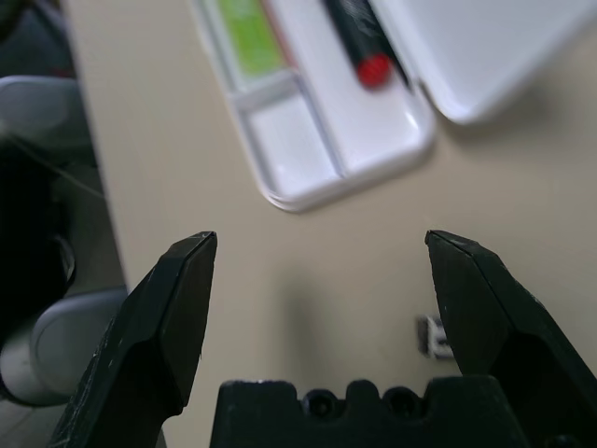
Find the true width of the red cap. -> The real width of the red cap is roughly 1.6 cm.
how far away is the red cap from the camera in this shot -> The distance between the lens and the red cap is 17.3 cm.
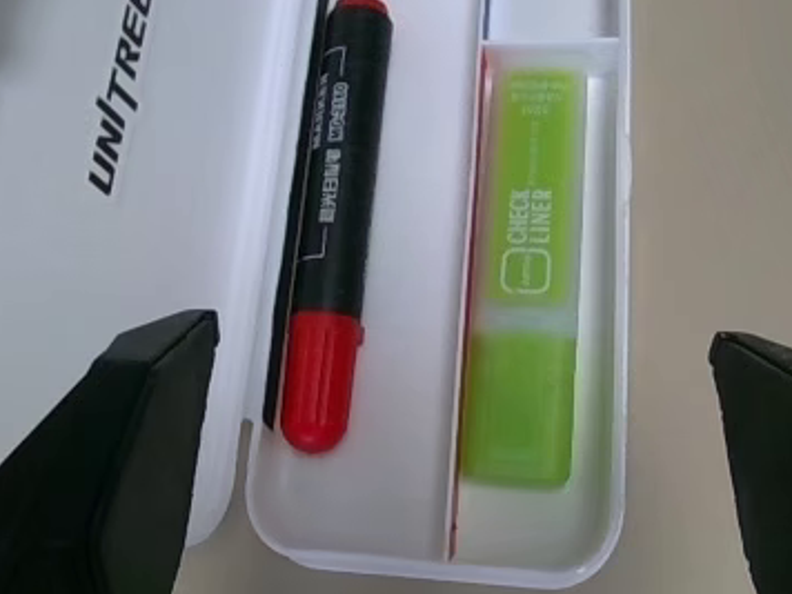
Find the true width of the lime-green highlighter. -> The real width of the lime-green highlighter is roughly 2.4 cm.
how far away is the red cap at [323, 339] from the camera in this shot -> The distance between the lens and the red cap at [323, 339] is 21.1 cm.
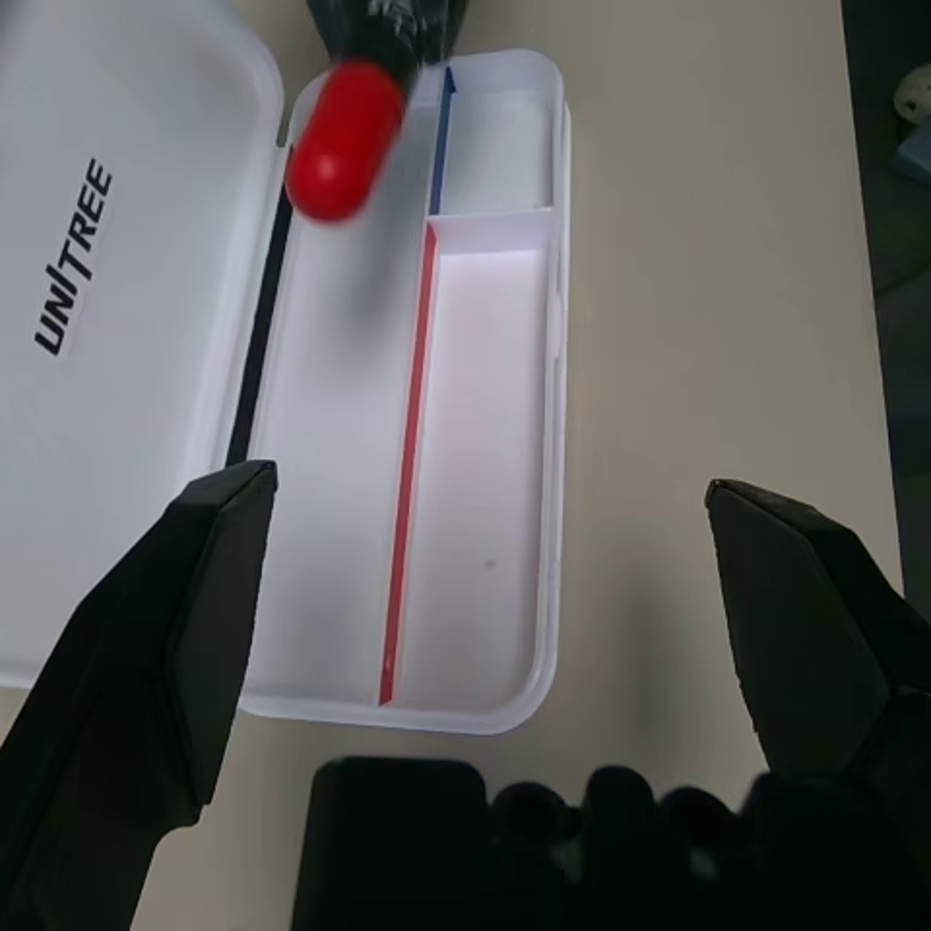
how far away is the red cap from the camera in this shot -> The distance between the lens and the red cap is 14.4 cm.
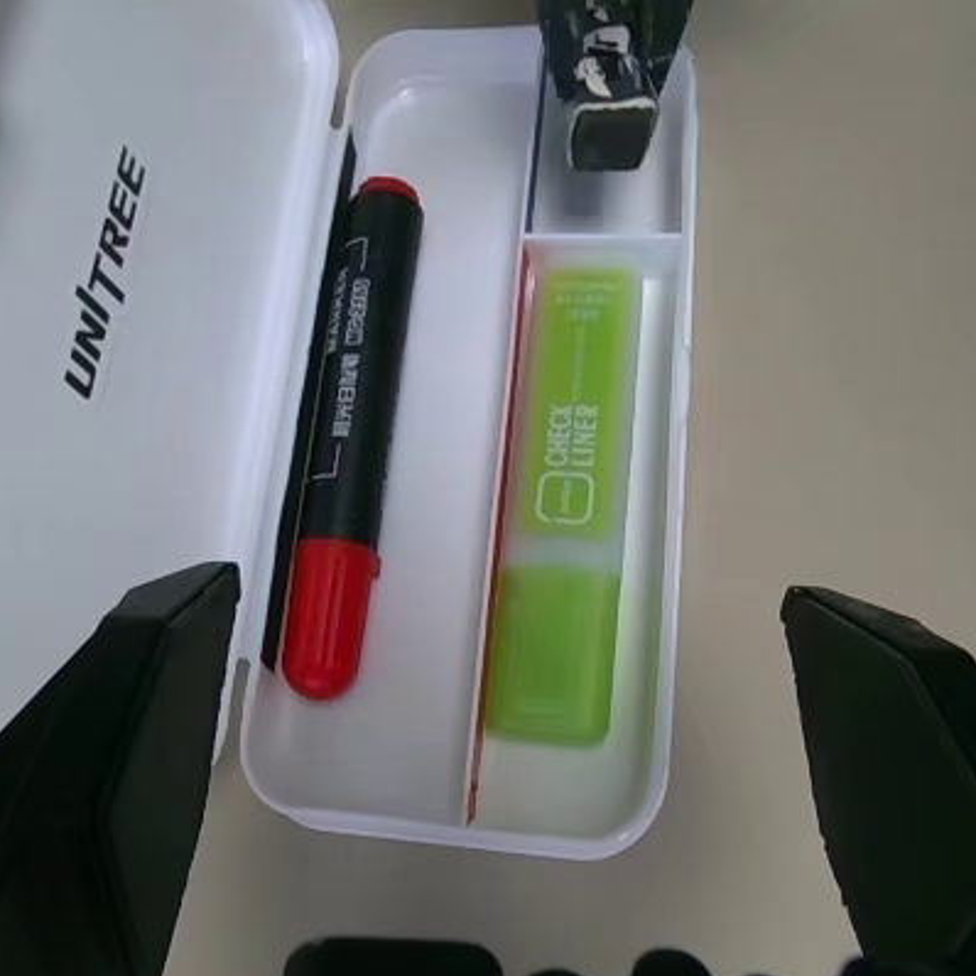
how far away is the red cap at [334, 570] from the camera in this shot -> The distance between the lens and the red cap at [334, 570] is 20.4 cm.
